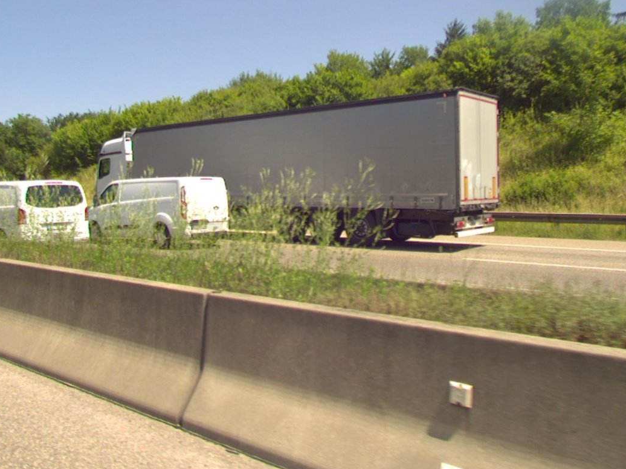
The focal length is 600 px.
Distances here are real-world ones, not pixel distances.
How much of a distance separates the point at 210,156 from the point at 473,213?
9.23m

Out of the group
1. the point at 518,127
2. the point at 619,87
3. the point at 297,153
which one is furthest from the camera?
the point at 619,87

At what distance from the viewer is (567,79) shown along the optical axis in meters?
27.8

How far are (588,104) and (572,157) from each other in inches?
173

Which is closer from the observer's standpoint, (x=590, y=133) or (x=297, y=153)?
(x=297, y=153)

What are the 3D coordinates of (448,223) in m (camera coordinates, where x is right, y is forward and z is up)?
(3.62, 16.53, 0.32)

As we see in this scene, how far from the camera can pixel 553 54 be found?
2974 centimetres

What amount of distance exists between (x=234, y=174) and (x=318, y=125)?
373cm

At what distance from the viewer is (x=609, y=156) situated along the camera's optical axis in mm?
24286

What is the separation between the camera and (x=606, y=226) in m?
19.6

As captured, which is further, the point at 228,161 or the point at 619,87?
the point at 619,87

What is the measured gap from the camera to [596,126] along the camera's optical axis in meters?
24.7

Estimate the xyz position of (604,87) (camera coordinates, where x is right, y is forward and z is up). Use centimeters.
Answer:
(1149, 2429, 568)

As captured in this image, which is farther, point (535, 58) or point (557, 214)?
point (535, 58)

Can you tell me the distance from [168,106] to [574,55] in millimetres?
27539

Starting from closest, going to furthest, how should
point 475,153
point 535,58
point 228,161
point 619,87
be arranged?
point 475,153, point 228,161, point 619,87, point 535,58

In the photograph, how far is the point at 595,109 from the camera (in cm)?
2456

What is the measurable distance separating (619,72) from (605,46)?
4.78 ft

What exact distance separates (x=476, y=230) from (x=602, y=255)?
3142 mm

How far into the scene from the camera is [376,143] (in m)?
16.3

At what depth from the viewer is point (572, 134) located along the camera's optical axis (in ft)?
82.5

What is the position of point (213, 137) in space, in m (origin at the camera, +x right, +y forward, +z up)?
(-3.40, 20.20, 3.21)

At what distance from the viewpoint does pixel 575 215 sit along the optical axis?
19.7 m
